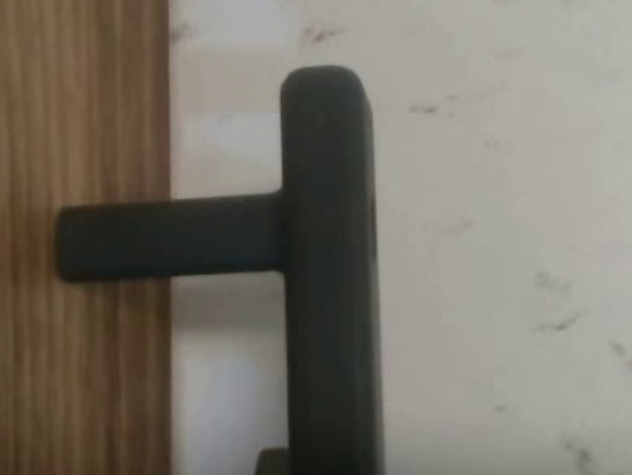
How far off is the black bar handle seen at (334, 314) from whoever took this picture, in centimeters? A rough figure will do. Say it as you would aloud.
fifteen centimetres
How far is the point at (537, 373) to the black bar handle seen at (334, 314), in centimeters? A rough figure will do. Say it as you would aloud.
nine centimetres
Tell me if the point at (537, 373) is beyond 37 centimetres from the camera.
no
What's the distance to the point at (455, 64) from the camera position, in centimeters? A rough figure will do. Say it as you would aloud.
twenty-three centimetres
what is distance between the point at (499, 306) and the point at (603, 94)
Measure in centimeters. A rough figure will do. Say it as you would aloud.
five centimetres
